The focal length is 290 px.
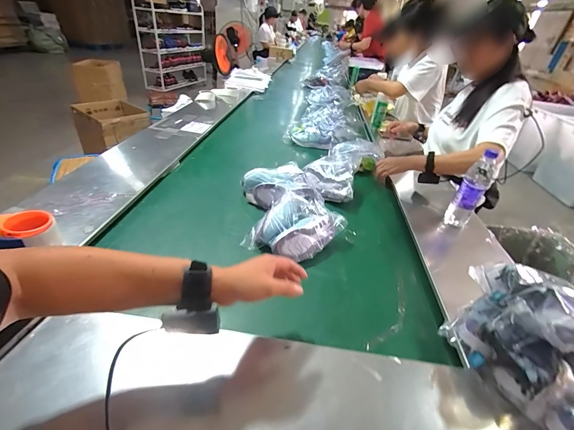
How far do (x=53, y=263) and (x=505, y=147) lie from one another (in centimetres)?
118.8

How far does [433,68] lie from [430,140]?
541mm

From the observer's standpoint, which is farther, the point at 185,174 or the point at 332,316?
the point at 185,174

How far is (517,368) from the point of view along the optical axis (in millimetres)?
451

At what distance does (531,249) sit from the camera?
104.9cm

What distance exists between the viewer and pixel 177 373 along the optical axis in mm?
447

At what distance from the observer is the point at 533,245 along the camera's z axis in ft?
3.433

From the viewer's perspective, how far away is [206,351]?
473mm

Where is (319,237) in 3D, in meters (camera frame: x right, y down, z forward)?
(0.081, 0.057, 0.729)

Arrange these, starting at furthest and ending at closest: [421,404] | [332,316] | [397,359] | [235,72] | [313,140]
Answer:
[235,72]
[313,140]
[332,316]
[397,359]
[421,404]

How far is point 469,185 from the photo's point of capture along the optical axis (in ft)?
2.658

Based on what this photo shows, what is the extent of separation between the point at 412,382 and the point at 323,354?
146 mm

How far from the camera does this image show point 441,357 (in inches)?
21.35

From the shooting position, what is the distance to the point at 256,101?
2085mm

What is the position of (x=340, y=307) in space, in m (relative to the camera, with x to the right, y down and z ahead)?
(0.113, 0.197, 0.610)

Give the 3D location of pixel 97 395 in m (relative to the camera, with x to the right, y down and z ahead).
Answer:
(-0.264, 0.251, 0.400)

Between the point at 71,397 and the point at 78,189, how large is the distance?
0.595 m

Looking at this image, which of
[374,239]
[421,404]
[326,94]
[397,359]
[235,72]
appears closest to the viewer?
[421,404]

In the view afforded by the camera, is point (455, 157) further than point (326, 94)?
No

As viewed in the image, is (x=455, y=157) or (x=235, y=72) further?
(x=235, y=72)

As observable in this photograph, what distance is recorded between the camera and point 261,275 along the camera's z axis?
410mm

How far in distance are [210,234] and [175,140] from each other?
567 millimetres

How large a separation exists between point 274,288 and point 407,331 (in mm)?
323
